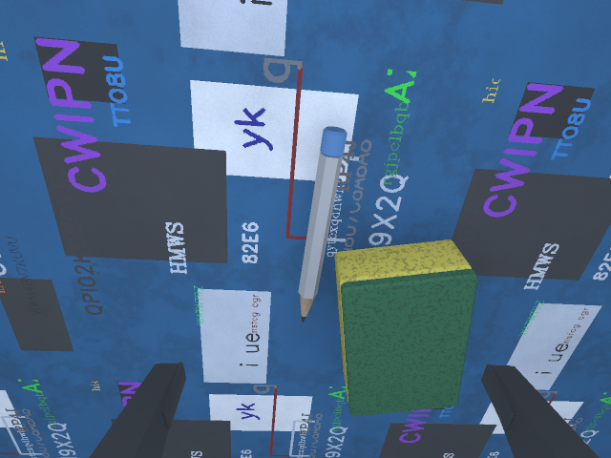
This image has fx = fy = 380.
The z-distance from the camera to the spot at pixel (264, 162) is 0.173 meters.
The depth of the pencil seen at (321, 214) is 0.176 meters.
A string stretched from the pencil seen at (321, 214) to the sponge seen at (404, 325) would measure 0.068 meters.
